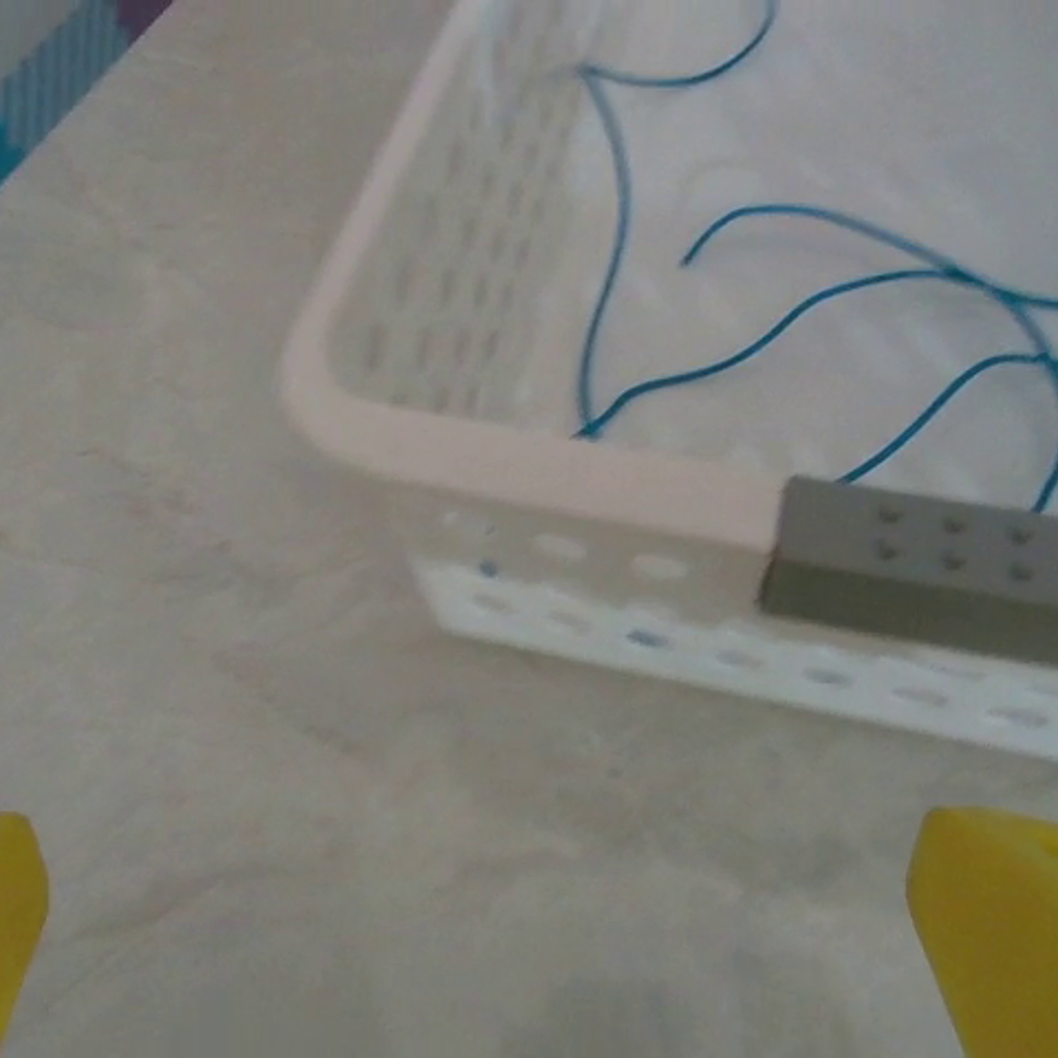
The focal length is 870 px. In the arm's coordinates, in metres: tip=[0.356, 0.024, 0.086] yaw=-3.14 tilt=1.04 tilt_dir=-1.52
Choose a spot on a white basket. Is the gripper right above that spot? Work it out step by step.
White basket: at (503, 472)
Spot straight below the gripper: (506, 952)
Error right in the picture ≈ 0.005 m
Error up in the picture ≈ 0.041 m
Picture right, in the arm's axes = (cos(yaw), sin(yaw)) = (cos(-3.14), sin(-3.14)) = (-1.000, -0.002)
Picture up, in the arm's axes = (-sin(yaw), cos(yaw)) = (0.002, -1.000)
Move = error right × picture right + error up × picture up = 0.005 × (-1.000, -0.002) + 0.041 × (0.002, -1.000) = (-0.005, -0.041) m
Target = tip + move = (0.356, 0.024) + (-0.005, -0.041) = (0.351, -0.017) m
Distance to move = √((-0.005)² + (-0.041)²) = 0.041 m
Lined up (within 0.02 m)? 0.041 ≥ 0.02, so no
